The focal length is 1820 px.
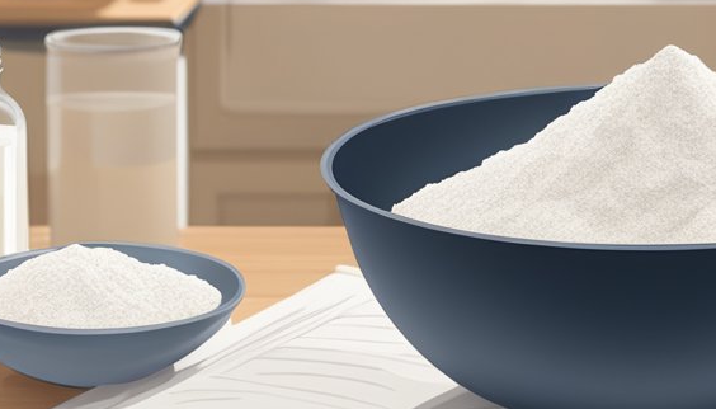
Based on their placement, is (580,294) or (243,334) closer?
(580,294)

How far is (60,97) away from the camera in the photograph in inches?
48.1

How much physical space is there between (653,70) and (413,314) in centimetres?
20

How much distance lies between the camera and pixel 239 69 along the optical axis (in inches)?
115

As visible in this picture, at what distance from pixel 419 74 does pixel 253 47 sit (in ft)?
0.87

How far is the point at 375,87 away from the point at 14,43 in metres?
0.56

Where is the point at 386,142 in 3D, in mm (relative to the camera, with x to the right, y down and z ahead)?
(17, -36, 1063)

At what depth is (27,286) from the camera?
1.02 m

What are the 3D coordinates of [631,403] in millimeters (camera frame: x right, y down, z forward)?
(128, 93, 848)

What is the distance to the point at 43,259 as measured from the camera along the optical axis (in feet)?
3.42

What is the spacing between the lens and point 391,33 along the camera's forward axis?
114 inches

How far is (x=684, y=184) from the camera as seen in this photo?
0.90m

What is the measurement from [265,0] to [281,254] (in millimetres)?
1652

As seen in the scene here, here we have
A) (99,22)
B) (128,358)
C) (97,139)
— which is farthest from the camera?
(99,22)

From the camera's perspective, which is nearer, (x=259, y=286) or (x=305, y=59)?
(x=259, y=286)

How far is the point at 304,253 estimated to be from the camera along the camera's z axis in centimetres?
132

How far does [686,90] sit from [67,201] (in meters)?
0.46

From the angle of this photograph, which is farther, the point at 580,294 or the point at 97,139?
the point at 97,139

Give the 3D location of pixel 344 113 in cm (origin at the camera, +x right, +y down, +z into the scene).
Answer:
(-2, -14, 291)

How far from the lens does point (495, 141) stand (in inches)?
44.0

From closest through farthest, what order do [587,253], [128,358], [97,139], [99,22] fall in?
[587,253] < [128,358] < [97,139] < [99,22]

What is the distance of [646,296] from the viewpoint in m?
0.81

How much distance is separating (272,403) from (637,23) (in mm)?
1994
